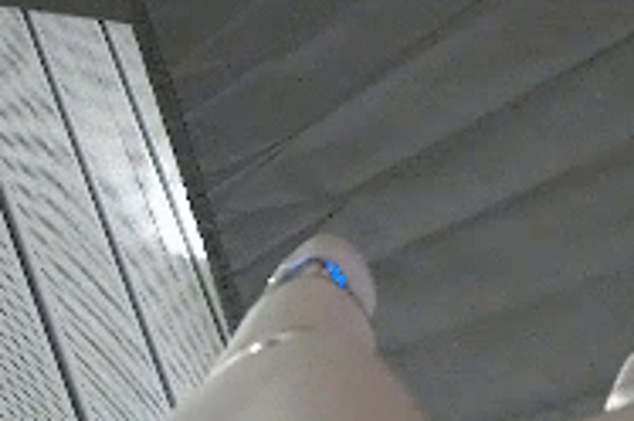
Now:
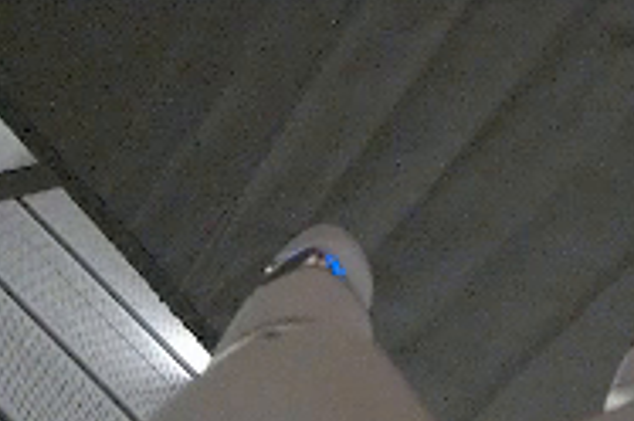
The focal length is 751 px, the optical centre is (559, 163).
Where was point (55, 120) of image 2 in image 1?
out of view
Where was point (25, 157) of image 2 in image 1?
out of view
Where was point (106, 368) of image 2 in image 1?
[116, 212]
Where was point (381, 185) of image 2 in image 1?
[427, 190]
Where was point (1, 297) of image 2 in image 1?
[50, 105]
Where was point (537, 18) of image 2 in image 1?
out of view
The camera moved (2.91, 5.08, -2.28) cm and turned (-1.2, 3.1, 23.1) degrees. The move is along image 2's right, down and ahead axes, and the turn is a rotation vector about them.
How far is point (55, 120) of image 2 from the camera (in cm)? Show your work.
In image 1: out of view, so can't triangulate
Depth ≈ 93.8 cm
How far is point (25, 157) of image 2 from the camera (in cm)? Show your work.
In image 1: out of view, so can't triangulate
Depth ≈ 184.4 cm
